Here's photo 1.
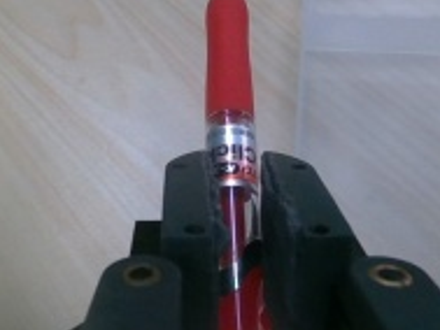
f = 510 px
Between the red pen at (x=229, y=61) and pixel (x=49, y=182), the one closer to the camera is the red pen at (x=229, y=61).
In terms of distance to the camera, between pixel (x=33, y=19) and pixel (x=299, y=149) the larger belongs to pixel (x=33, y=19).
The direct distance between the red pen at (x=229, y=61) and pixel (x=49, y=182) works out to 108 millimeters.
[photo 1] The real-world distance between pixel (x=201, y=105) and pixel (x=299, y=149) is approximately 44 millimeters.
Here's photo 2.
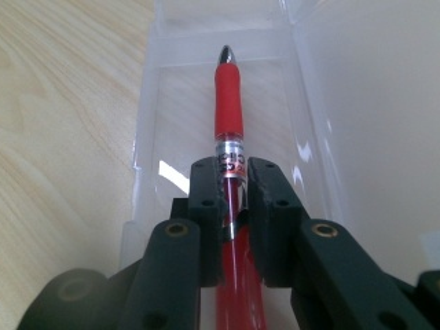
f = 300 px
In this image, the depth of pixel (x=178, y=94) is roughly 156 millimeters.
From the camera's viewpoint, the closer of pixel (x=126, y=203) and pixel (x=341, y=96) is pixel (x=126, y=203).
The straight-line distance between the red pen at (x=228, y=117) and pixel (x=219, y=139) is 10 millimeters.
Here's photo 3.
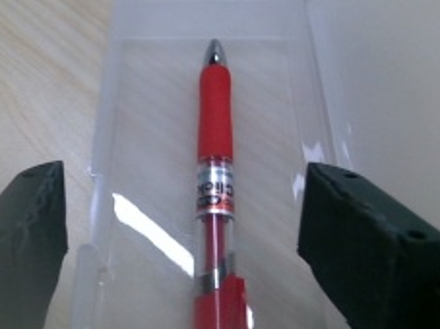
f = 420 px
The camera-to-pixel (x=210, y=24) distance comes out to 179 millimeters.
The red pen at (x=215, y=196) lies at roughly 132 millimeters from the camera.
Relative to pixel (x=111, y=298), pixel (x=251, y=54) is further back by 52 millimeters.
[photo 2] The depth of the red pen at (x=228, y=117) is 109 millimeters.
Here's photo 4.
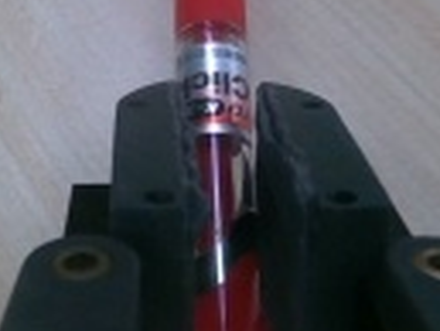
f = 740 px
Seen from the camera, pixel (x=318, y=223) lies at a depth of 76 millimeters.
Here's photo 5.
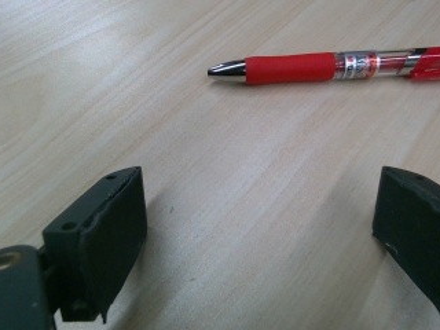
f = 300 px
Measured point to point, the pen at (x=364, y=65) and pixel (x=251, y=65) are 49 millimeters apart.
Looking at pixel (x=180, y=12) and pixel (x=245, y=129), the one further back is pixel (x=180, y=12).
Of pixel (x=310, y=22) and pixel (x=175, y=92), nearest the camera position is pixel (x=175, y=92).
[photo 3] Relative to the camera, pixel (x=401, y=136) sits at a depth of 160 millimeters.
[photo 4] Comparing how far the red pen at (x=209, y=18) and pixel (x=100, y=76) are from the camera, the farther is pixel (x=100, y=76).
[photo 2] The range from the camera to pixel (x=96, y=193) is 130 millimeters.
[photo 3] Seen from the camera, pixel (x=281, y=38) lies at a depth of 178 millimeters.
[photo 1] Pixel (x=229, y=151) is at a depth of 99 millimeters.
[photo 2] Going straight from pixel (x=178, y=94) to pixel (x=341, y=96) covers 82 millimeters.
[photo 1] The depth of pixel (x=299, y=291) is 76 millimeters.
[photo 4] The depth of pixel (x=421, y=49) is 133 millimeters.
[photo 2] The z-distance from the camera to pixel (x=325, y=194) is 126 millimeters.
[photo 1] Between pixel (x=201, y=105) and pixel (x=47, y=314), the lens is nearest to pixel (x=47, y=314).
